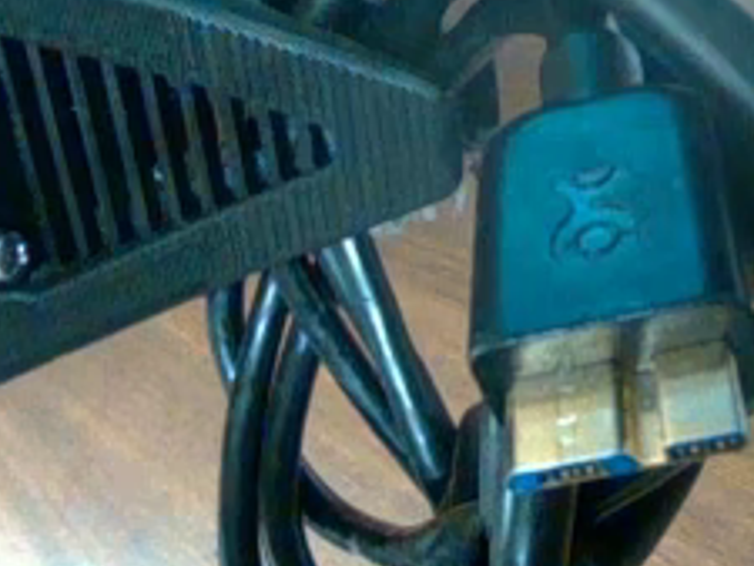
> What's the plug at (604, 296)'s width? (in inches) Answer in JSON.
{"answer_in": 0.8}
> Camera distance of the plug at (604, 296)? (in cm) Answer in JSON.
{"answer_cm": 7.9}
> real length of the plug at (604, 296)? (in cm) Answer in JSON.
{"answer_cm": 2.9}
